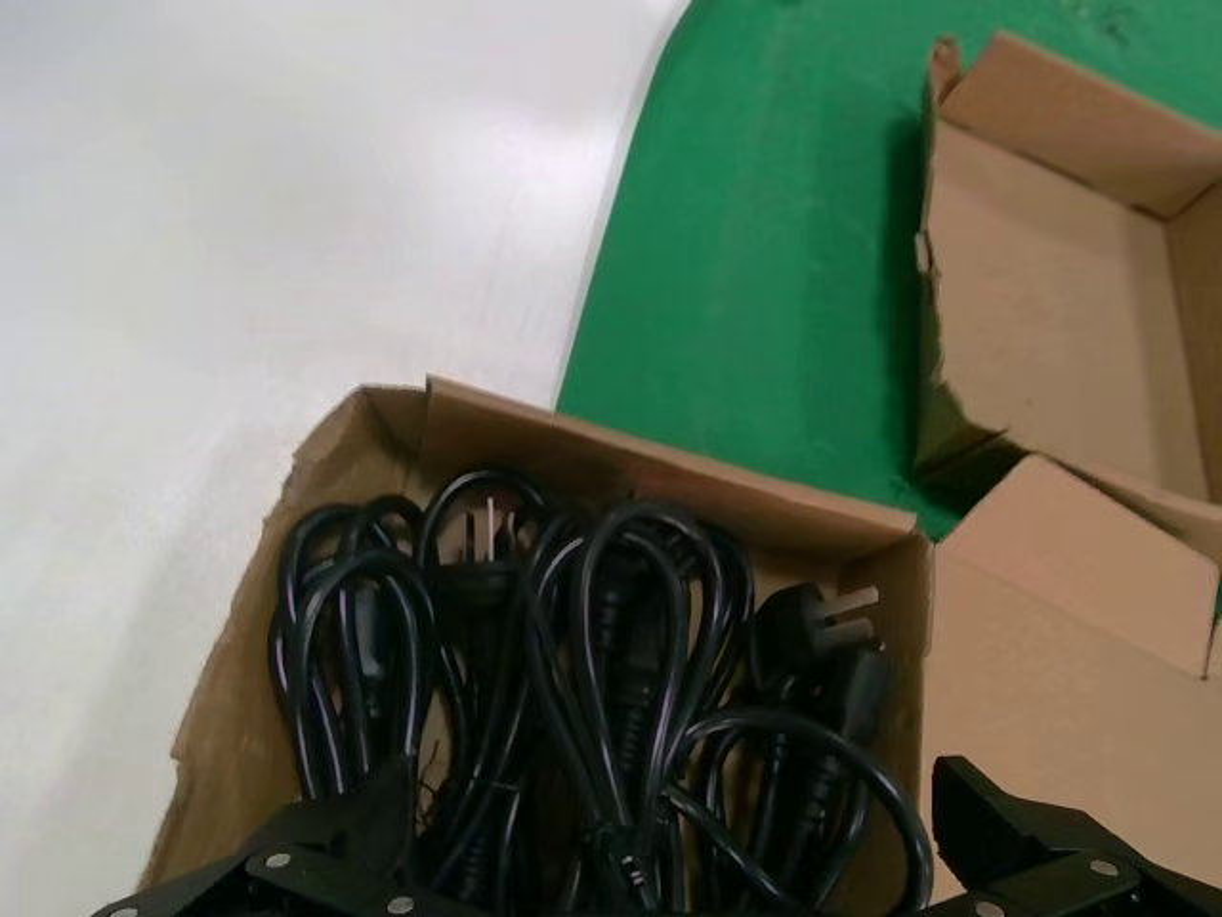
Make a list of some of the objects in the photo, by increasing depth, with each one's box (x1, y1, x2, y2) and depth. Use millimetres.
1. brown cardboard box: [145, 380, 932, 913], 207 mm
2. black power cord: [269, 470, 932, 913], 214 mm
3. brown cardboard box: [924, 457, 1222, 886], 293 mm
4. brown cardboard box: [916, 34, 1222, 564], 430 mm

